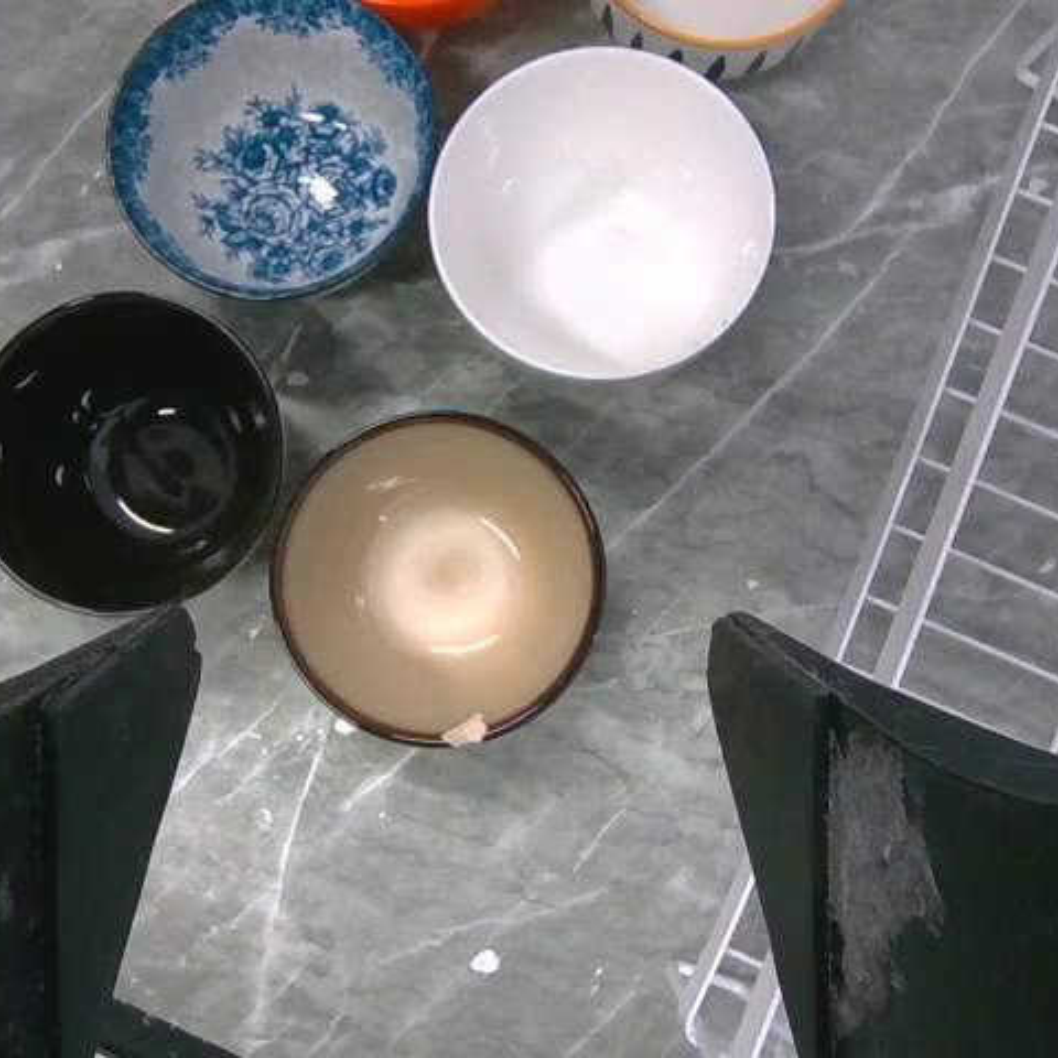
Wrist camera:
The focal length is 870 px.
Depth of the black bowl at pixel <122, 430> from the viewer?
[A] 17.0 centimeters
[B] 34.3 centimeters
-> [B]
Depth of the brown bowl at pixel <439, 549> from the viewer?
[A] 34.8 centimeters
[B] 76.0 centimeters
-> [A]
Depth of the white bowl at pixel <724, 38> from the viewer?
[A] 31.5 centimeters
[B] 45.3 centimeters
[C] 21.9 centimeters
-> [A]
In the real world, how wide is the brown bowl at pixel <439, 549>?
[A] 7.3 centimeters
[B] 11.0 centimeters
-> [B]
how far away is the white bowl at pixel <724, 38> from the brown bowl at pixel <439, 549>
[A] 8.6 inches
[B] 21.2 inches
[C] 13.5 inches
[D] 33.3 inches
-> [A]
